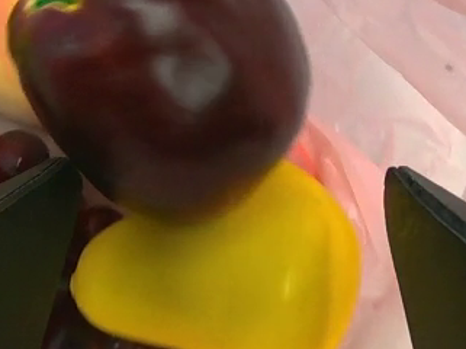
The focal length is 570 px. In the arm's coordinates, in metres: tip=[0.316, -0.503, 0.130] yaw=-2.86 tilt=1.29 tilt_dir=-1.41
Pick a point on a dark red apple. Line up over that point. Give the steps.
Dark red apple: pixel (157, 61)
Where the gripper would land: (229, 176)
Offset right in the picture ≈ -0.027 m
Offset up in the picture ≈ 0.016 m
Picture right, in the arm's axes = (cos(yaw), sin(yaw)) = (cos(-2.86), sin(-2.86)) = (-0.961, -0.278)
Picture up, in the arm's axes = (-sin(yaw), cos(yaw)) = (0.278, -0.961)
Move = offset right × picture right + offset up × picture up = -0.027 × (-0.961, -0.278) + 0.016 × (0.278, -0.961) = (0.030, -0.008) m
Target = tip + move = (0.316, -0.503) + (0.030, -0.008) = (0.346, -0.511) m
Distance to move = √(0.030² + (-0.008)²) = 0.031 m
Already lined up (within 0.02 m)? 0.031 ≥ 0.02, so no
